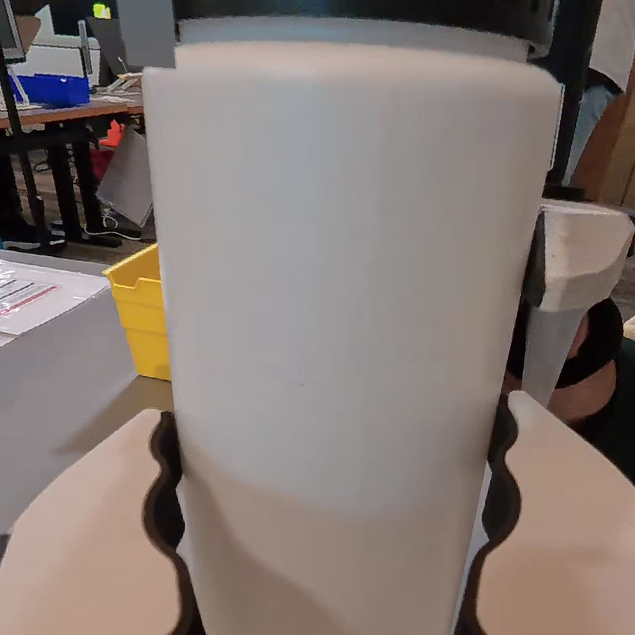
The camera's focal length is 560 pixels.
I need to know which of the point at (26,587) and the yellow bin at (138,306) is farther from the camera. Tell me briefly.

Farther: the yellow bin at (138,306)

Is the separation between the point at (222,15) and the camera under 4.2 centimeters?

Nope.

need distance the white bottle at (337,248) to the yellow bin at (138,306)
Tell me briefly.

Just about 44.7 centimeters.

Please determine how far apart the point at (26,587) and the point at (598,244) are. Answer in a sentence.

I'd say 12.0 centimeters.

